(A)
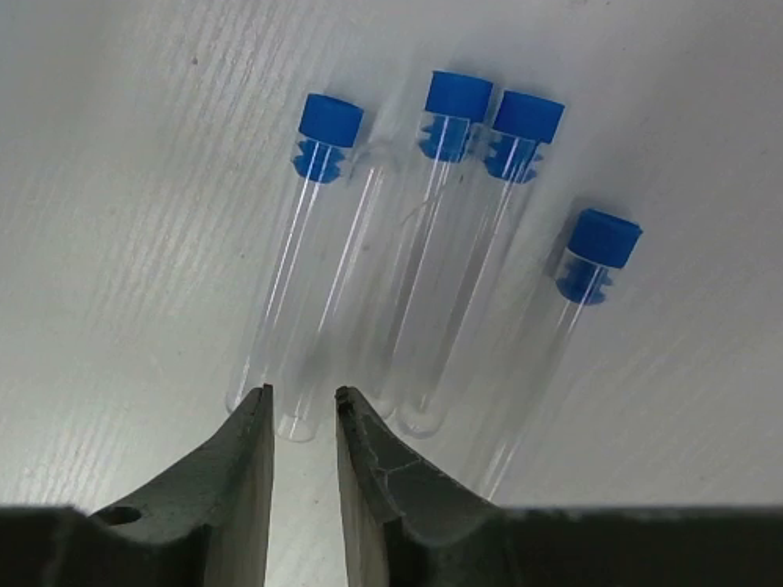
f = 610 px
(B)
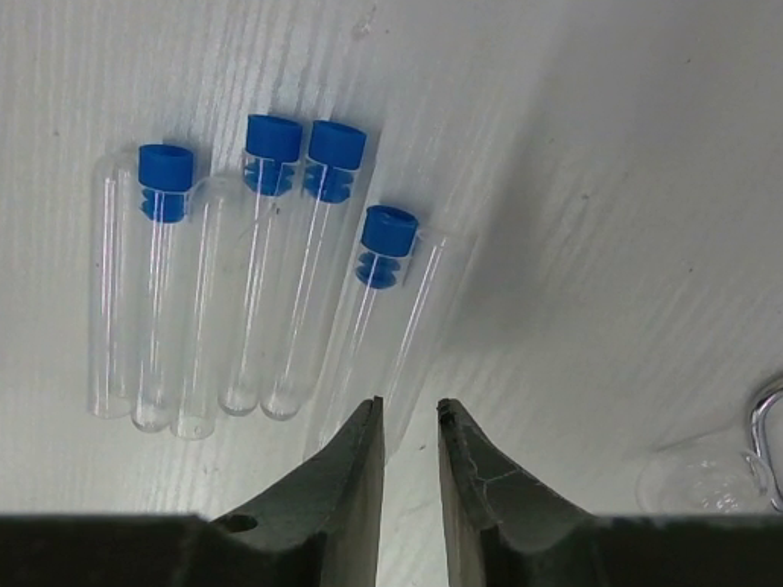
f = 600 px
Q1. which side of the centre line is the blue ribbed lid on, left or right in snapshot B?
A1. Left.

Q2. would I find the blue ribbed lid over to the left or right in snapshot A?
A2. Right.

